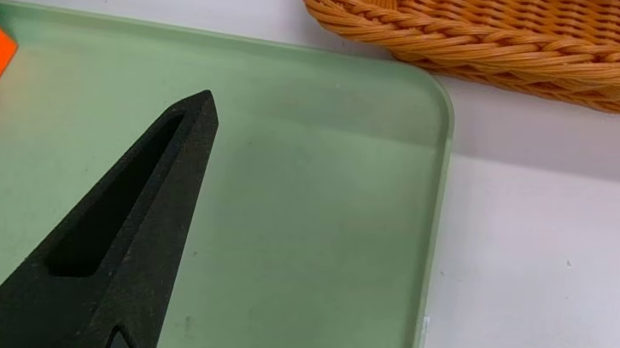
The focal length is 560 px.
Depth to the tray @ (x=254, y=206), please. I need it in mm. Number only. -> 293
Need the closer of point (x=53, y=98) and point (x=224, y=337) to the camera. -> point (x=224, y=337)
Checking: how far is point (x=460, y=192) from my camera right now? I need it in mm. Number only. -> 282
